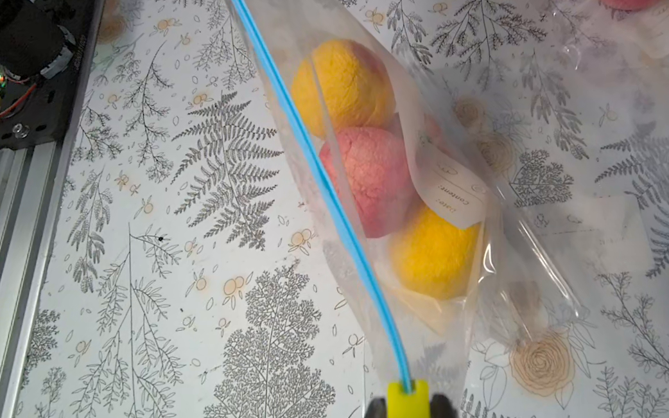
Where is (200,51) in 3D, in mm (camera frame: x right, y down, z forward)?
(-133, -153, 462)

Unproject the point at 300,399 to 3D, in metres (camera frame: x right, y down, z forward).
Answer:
(-0.020, 0.118, 0.306)

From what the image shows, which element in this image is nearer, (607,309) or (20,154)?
(607,309)

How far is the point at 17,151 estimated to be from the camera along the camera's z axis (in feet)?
1.54

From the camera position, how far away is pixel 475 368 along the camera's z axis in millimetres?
280

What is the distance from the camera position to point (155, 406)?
1.095 ft

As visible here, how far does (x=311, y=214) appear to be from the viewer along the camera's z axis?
34.8cm

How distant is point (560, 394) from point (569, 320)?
44mm

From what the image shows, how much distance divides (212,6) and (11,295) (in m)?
0.31

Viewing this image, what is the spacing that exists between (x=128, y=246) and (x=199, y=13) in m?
0.25

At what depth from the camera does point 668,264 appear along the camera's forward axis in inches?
10.48

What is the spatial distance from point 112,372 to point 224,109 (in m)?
0.22

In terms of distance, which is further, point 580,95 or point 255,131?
point 255,131

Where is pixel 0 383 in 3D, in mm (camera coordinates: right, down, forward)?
(-242, 118, 375)

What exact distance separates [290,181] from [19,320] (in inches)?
9.18

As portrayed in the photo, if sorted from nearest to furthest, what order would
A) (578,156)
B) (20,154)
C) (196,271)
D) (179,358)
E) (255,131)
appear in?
(578,156), (179,358), (196,271), (255,131), (20,154)

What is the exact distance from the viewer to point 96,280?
387mm

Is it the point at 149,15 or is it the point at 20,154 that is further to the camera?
the point at 149,15

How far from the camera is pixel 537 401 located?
26.4 cm

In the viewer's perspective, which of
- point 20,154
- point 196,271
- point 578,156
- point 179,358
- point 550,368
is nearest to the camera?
point 550,368

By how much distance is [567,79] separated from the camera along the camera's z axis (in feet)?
1.10

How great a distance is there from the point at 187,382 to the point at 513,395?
22.4 centimetres

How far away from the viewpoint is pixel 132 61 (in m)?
0.48
